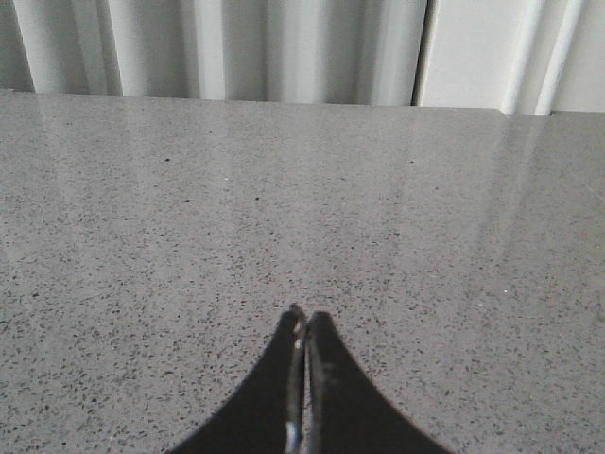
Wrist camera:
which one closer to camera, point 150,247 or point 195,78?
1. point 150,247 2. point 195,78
1
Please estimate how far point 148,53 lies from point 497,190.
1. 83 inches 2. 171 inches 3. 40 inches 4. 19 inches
4
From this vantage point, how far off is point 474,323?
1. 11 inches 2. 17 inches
1
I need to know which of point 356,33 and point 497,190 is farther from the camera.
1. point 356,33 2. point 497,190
1
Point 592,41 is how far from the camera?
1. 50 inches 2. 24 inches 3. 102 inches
2
